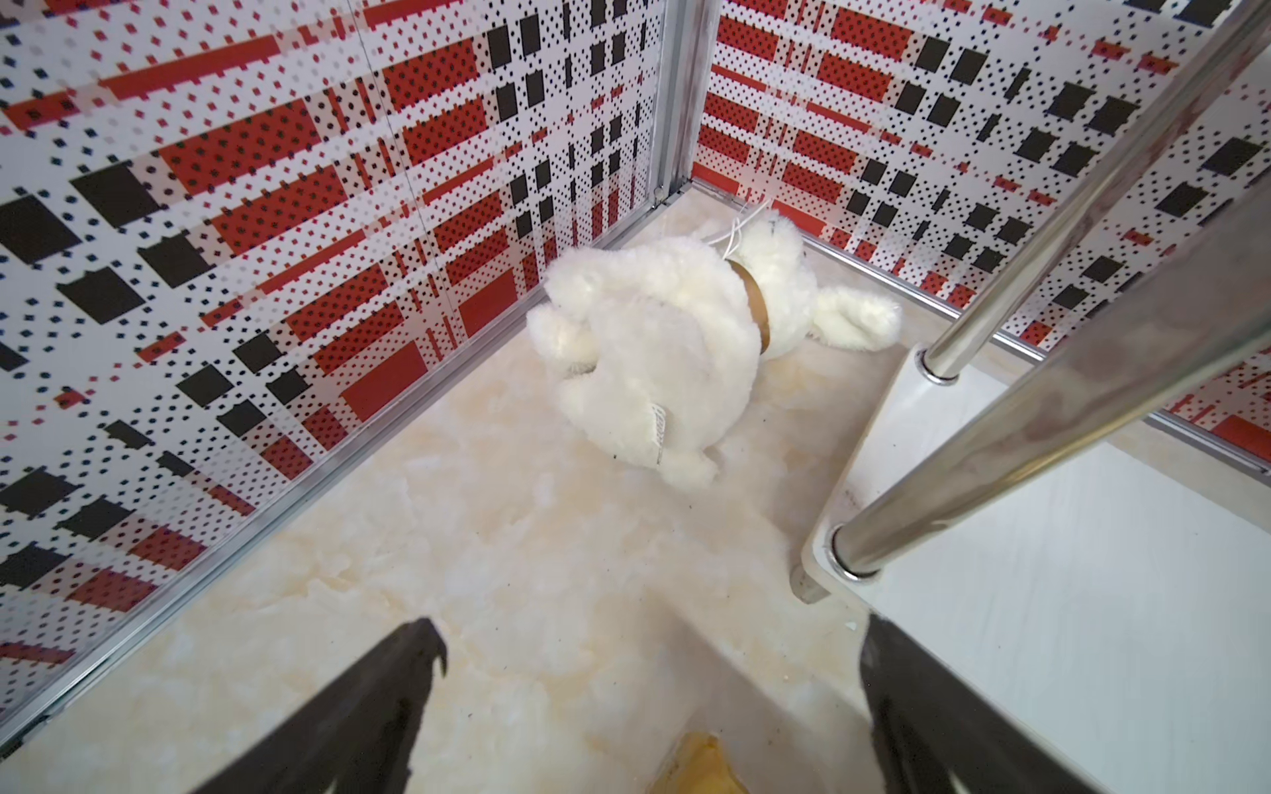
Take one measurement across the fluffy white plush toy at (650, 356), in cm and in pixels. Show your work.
Physical span ≈ 21.1 cm
Opposite edges: (569, 419), (801, 243)
Apparent span = √((801 − 569)² + (419 − 243)²) = 291 px
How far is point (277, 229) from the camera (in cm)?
25.4
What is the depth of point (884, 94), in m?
0.421
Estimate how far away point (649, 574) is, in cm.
29.1
